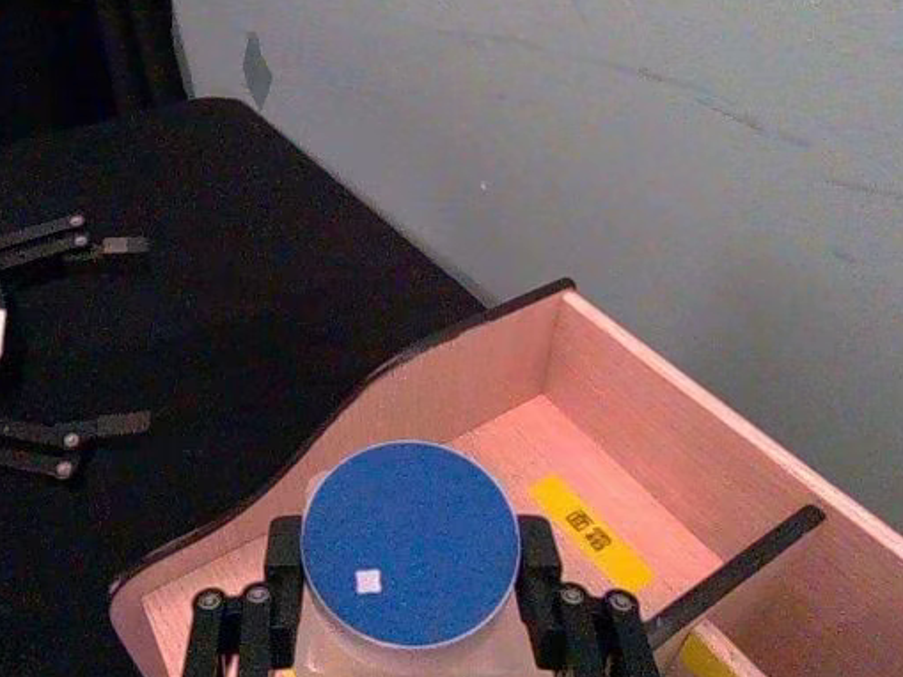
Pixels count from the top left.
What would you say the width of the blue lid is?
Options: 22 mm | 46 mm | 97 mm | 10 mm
46 mm
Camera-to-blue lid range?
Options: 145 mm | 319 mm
145 mm
